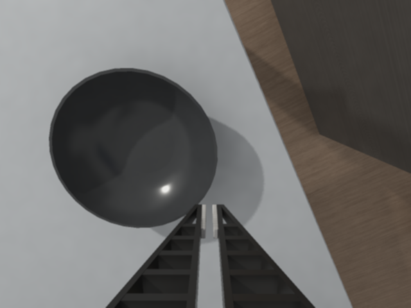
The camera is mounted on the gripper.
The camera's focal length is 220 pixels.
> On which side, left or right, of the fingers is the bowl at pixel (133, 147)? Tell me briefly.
I'm going with left.
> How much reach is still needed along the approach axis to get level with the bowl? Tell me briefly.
14.9 centimeters more.
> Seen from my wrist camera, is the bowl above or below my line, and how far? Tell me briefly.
I'd say 0.5 centimeters up.
